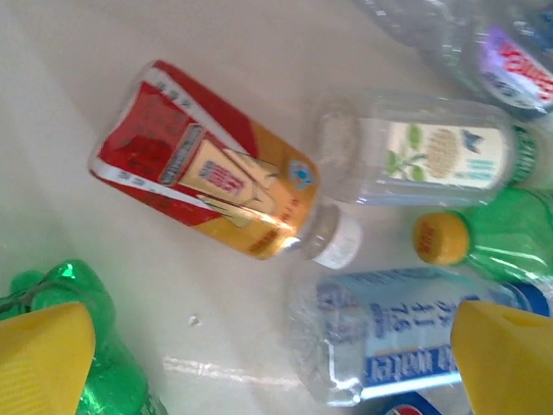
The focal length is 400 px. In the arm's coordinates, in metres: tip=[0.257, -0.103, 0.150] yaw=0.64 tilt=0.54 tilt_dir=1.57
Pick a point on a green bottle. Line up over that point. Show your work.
Green bottle: at (115, 393)
Going straight down, the gripper lands at: (189, 233)
Offset right in the picture ≈ -0.038 m
Offset up in the picture ≈ -0.058 m
Picture right, in the arm's axes = (cos(yaw), sin(yaw)) = (cos(0.64), sin(0.64)) = (0.802, 0.597)
Picture up, in the arm's axes = (-sin(yaw), cos(yaw)) = (-0.597, 0.802)
Move = offset right × picture right + offset up × picture up = -0.038 × (0.802, 0.597) + (-0.058) × (-0.597, 0.802) = (0.004, -0.069) m
Goal = tip + move = (0.257, -0.103) + (0.004, -0.069) = (0.261, -0.172) m
Length of the move = √(0.004² + (-0.069)²) = 0.069 m
Lined up before moving (within 0.02 m)? 0.069 ≥ 0.02, so no
